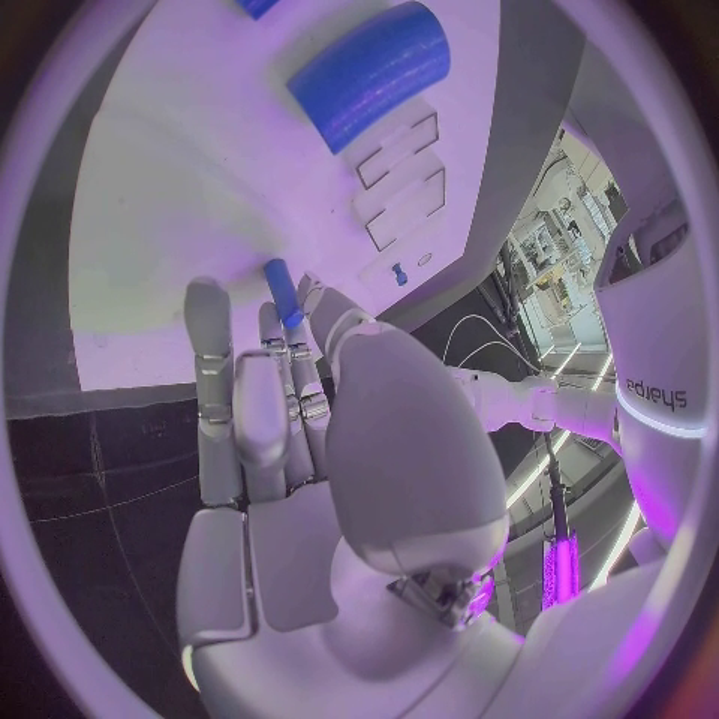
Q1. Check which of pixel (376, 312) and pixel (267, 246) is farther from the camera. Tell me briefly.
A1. Between pixel (376, 312) and pixel (267, 246), the one lying at greater depth is pixel (376, 312).

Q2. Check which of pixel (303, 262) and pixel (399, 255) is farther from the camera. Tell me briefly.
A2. Between pixel (303, 262) and pixel (399, 255), the one lying at greater depth is pixel (399, 255).

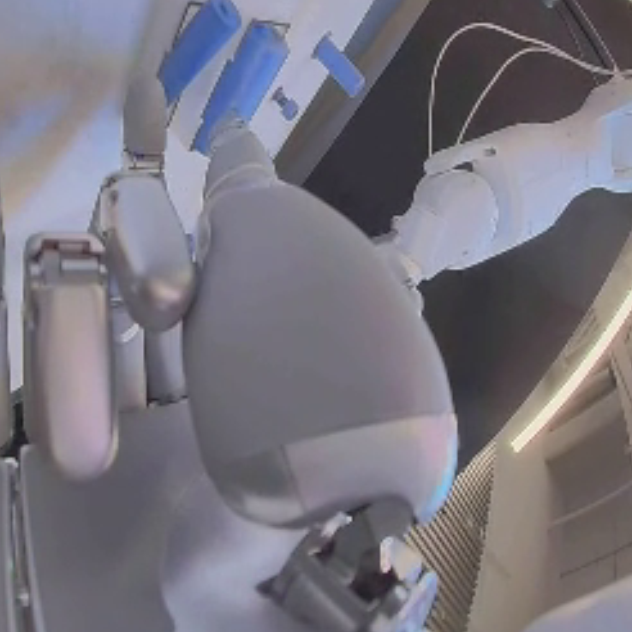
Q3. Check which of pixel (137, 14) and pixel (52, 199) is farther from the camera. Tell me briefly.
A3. Between pixel (137, 14) and pixel (52, 199), the one lying at greater depth is pixel (52, 199).

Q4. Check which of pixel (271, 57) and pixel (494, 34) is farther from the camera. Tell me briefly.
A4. Between pixel (271, 57) and pixel (494, 34), the one lying at greater depth is pixel (494, 34).

